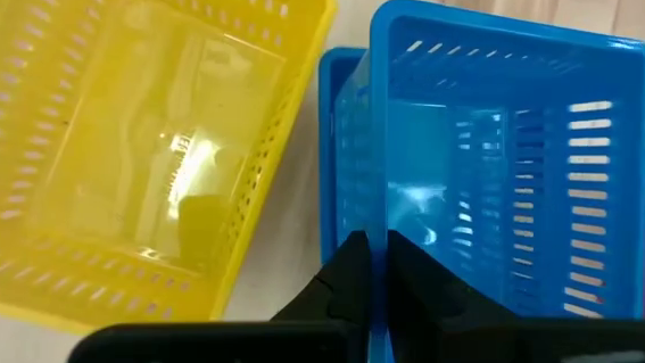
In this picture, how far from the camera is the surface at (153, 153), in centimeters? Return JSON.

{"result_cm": 19.1}

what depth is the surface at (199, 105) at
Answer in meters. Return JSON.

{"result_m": 0.195}

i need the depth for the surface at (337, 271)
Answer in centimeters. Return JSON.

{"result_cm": 7.8}

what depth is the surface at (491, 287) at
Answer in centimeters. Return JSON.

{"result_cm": 18.7}

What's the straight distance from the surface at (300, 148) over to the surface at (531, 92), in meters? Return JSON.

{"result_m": 0.117}

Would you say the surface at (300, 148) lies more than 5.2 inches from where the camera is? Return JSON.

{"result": true}

